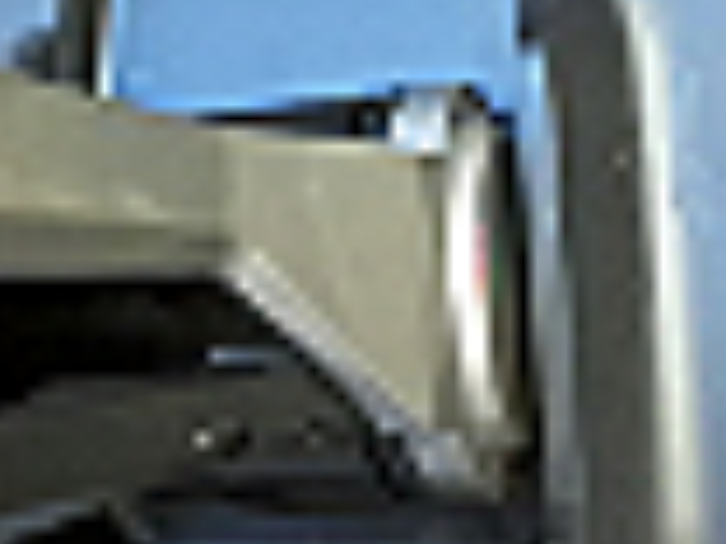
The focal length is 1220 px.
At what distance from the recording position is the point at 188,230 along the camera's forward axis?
246 mm

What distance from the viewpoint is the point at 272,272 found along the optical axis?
27.5cm

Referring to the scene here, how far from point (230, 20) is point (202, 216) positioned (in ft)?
0.842

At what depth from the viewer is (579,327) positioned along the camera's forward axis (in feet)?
1.321

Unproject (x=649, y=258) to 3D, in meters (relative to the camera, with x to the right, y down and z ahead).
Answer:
(0.093, -0.005, 0.400)

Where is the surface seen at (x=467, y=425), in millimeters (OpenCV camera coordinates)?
(29, 43, 346)

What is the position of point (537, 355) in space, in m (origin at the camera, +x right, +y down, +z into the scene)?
(0.054, 0.025, 0.379)

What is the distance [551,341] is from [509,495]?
6.9 cm

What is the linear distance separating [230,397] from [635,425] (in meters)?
0.169

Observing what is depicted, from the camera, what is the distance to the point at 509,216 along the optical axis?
1.221 ft

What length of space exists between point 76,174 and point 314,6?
0.284m

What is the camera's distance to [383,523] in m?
0.453

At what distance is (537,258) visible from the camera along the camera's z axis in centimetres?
38.0

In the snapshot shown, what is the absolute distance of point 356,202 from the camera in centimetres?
30.7

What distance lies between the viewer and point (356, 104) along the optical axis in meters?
0.380

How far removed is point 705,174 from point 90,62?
251 millimetres

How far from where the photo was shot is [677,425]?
1.283 feet

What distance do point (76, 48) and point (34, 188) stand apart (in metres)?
0.310
